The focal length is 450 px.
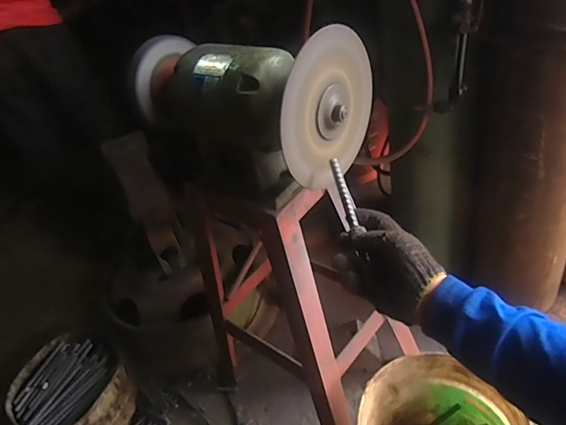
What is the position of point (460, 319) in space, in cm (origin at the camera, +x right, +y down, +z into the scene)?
(18.3, 11.0, 45.9)

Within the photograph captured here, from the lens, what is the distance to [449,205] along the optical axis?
3.653 ft

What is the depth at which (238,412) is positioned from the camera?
3.892ft

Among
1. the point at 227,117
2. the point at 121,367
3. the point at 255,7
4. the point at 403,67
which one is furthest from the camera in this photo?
the point at 255,7

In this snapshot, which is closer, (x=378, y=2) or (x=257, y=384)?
(x=378, y=2)

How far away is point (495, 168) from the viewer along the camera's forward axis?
39.23 inches

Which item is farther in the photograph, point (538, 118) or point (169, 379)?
point (169, 379)

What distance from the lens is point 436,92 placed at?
3.070 feet

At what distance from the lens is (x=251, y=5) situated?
168.4cm

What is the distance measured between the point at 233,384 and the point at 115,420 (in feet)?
1.035

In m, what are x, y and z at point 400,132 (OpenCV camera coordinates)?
(0.280, -0.192, 1.062)

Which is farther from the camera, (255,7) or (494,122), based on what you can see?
(255,7)

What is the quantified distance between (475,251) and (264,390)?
672 millimetres

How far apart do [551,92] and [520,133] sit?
0.337 feet

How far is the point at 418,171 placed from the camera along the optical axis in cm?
112.6

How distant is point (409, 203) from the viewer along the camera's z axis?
1195mm

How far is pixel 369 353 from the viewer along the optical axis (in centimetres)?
120.4

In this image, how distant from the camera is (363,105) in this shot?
0.690 metres

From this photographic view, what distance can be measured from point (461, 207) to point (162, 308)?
0.859 m

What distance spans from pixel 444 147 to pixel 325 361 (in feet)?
1.851

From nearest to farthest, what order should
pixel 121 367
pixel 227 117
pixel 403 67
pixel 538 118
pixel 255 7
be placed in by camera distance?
1. pixel 227 117
2. pixel 538 118
3. pixel 403 67
4. pixel 121 367
5. pixel 255 7

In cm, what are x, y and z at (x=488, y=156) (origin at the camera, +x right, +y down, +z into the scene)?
(45.9, -12.5, 99.6)

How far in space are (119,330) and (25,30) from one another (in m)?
1.139
